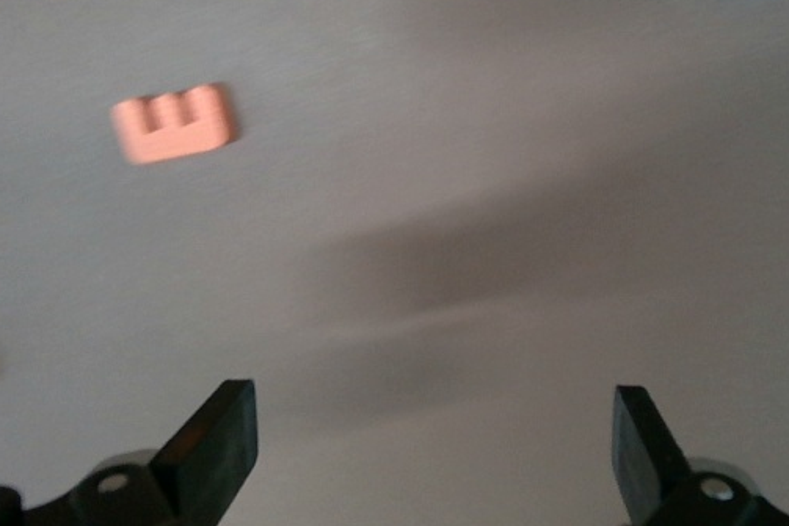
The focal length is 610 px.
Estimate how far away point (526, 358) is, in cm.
21.9
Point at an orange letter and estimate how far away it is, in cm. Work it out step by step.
Position in the image: (176, 123)
Edge pixels: (118, 135), (233, 113)
Apparent size = sqrt((233 - 118)**2 + (135 - 113)**2) = 117 px
Physical size ~ 3.7 cm
Depth = focal length * physical size / apparent size = 610 * 3.7 / 117 = 19.3 cm
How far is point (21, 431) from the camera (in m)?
0.222
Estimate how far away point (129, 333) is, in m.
0.214
